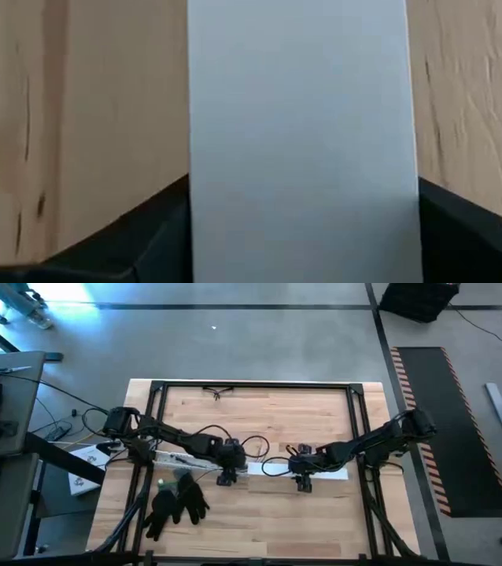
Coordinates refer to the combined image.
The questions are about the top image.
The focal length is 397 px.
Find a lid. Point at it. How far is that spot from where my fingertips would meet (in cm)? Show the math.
Where the fingertips would meet: pixel (303, 187), depth ≈ 10.9 cm
Lid: pixel (300, 118), depth ≈ 8.0 cm
Ahead = object depth - fingertip depth = 8.0 - 10.9 = -2.9 cm
Right of the fingertips ≈ -0.3 cm
Down from the fingertips ≈ -1.9 cm
Total distance = sqrt(ahead^2 + right^2 + down^2) = sqrt((-2.9)^2 + (-0.3)^2 + (-1.9)^2) = 3.5 cm
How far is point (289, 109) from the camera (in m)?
0.080
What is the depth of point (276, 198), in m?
0.079
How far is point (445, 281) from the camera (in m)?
0.078
